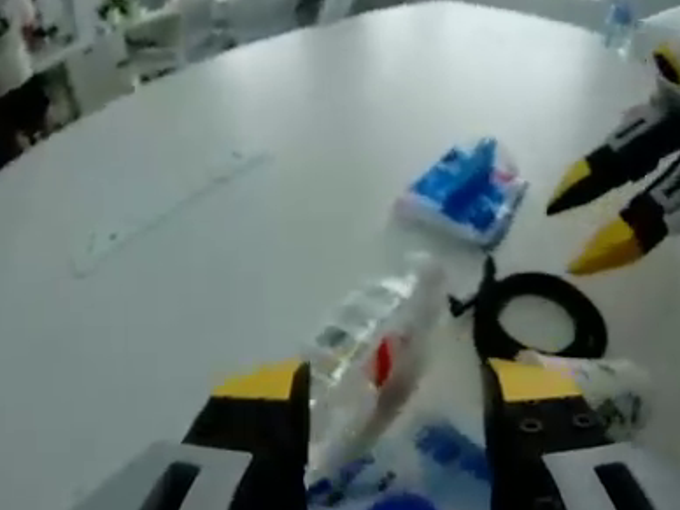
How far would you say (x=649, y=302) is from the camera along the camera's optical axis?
247mm

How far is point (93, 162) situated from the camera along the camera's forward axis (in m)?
0.53

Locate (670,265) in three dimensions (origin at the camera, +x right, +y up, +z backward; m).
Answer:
(0.332, -0.024, -0.269)

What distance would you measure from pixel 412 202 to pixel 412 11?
138.0 centimetres

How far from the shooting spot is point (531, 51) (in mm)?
813

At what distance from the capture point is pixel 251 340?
28.0 centimetres

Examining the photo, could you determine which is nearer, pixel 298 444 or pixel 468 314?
pixel 298 444

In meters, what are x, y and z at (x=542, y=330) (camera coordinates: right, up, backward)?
(0.154, -0.063, -0.255)

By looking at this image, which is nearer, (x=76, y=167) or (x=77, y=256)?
(x=77, y=256)

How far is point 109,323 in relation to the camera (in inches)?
11.71

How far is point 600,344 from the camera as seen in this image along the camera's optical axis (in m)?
0.23

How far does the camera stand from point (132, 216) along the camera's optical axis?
0.41 metres

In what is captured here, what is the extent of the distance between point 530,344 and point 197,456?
250 millimetres

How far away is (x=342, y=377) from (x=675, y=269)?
1.132ft

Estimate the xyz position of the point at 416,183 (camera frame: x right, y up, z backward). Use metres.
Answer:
(0.082, 0.077, -0.390)

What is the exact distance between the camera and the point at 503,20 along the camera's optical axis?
118.2 centimetres

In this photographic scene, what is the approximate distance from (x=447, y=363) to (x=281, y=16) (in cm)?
254.7

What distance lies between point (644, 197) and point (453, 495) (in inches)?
8.20

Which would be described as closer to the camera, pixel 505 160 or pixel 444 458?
pixel 444 458

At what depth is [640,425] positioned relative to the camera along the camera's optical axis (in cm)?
15.0

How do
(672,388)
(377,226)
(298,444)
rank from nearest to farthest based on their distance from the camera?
1. (298,444)
2. (672,388)
3. (377,226)

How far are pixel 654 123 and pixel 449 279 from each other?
205 mm

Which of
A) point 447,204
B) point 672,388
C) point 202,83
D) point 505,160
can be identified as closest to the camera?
point 672,388
